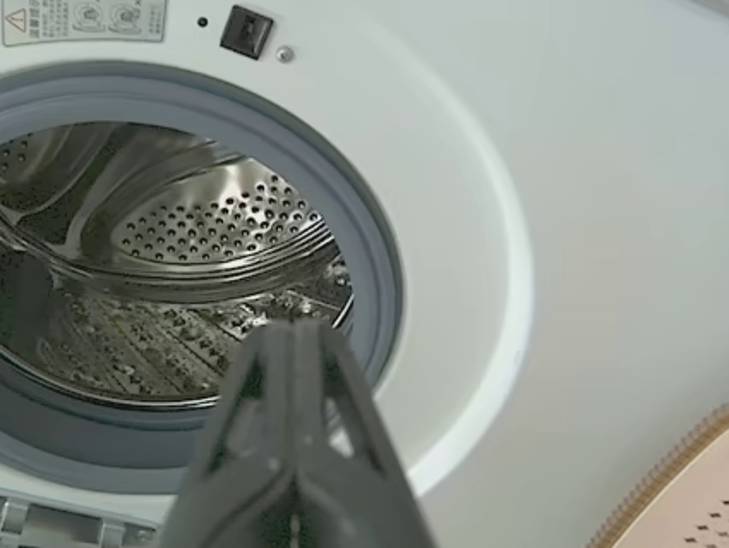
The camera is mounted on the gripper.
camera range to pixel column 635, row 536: 580 mm.
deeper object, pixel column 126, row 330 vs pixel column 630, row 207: Pixel column 126, row 330.
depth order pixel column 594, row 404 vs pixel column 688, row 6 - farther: Pixel column 594, row 404.
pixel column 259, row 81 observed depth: 447 mm.
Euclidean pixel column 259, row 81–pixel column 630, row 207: 220 mm.
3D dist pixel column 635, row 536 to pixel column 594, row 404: 91 mm.
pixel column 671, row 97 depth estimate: 460 mm.
